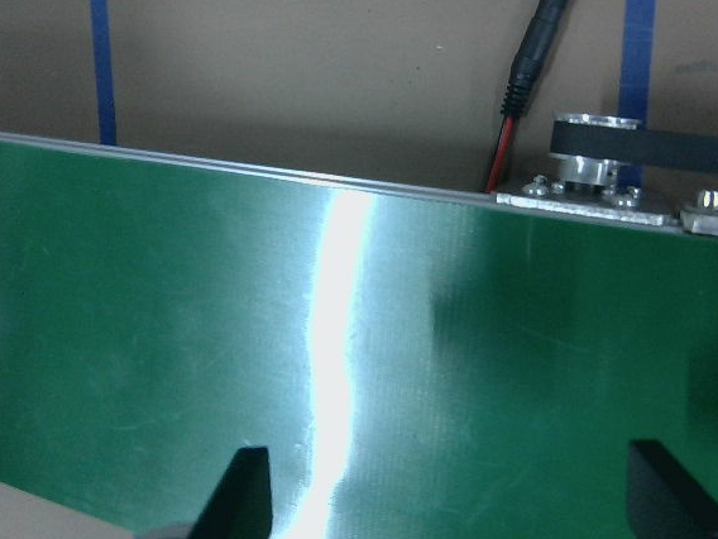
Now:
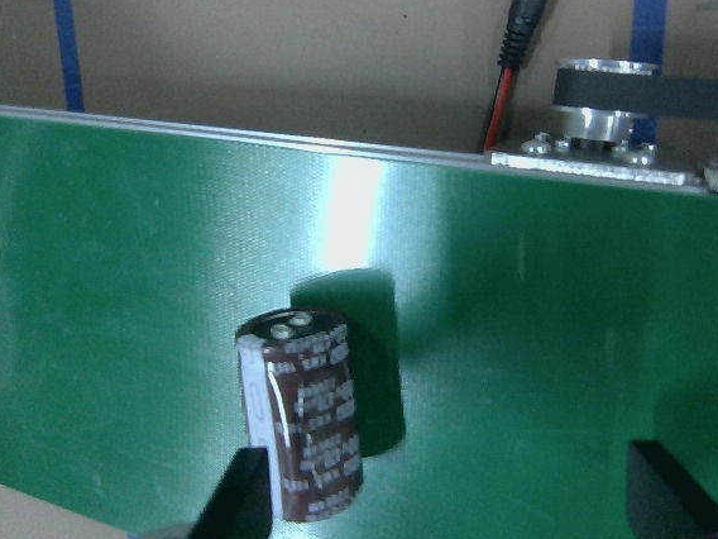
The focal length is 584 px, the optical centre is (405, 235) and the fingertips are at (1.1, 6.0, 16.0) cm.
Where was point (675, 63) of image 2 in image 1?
[658, 117]
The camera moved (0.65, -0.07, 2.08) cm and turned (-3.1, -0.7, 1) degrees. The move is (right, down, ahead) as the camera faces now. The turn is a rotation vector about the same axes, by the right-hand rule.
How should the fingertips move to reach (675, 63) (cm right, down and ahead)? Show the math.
In image 1: (658, 117)
Lens distortion: small
Corrected for the turn = (658, 117) rotated by (3.1, 0.7, -1) degrees = (667, 78)
Shift in y = 78 - 63 = 15 px
Pixels from centre = 78 - 235 = -157 px
Depth = (focal length * move down - pixels from centre * move ahead) / shift = (584 * (-0.07) - (-157) * 2.08) / 15 = (-40.88 - (-326.56)) / 15 = 285.68 / 15 = 19.0 cm
Right of the camera = (x - centre x) * depth / focal length = (675 - 405) * 19.0 / 584 = 8.8 cm
Down from the camera = (y - centre y) * depth / focal length = (63 - 235) * 19.0 / 584 = -5.6 cm
From the fingertips = (right, down, depth) - fingertips = (8.8, -5.6, 19.0) - (1.1, 6.0, 16.0) = (7.7, -11.6, 3.0) cm
Between the fingers? no
